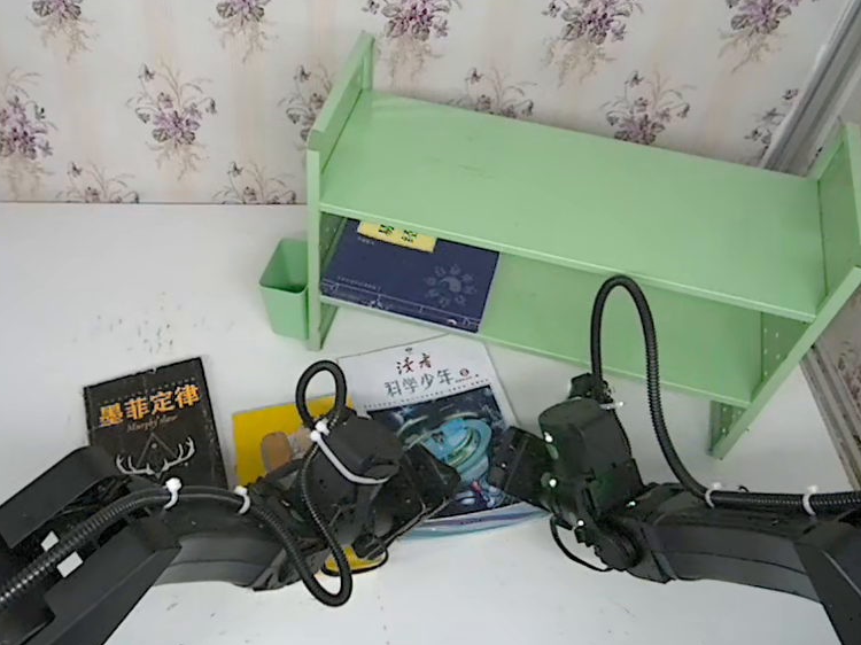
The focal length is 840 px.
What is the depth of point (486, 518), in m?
0.918
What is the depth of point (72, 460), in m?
0.520
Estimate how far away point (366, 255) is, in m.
0.976
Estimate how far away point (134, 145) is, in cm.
120.4
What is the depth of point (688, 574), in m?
0.641
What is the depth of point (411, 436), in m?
0.986
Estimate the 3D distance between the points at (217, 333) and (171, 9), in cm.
42.2
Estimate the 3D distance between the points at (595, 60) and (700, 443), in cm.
51.6
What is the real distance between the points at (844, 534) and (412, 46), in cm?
81.3
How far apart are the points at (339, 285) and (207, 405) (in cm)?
21.9
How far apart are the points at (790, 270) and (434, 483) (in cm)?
40.3
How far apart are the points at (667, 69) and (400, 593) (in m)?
0.774
